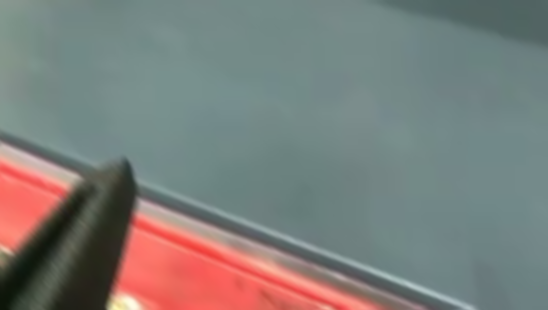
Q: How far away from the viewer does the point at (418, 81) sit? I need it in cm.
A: 28.4
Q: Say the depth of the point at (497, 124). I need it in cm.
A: 26.6
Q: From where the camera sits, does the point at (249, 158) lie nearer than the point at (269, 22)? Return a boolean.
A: True
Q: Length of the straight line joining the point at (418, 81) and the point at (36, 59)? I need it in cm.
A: 17.2
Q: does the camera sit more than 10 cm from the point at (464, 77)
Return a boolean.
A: True
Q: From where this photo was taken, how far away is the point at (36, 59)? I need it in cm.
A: 30.5
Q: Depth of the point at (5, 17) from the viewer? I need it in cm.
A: 32.6
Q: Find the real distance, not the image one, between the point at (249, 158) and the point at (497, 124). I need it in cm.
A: 10.6
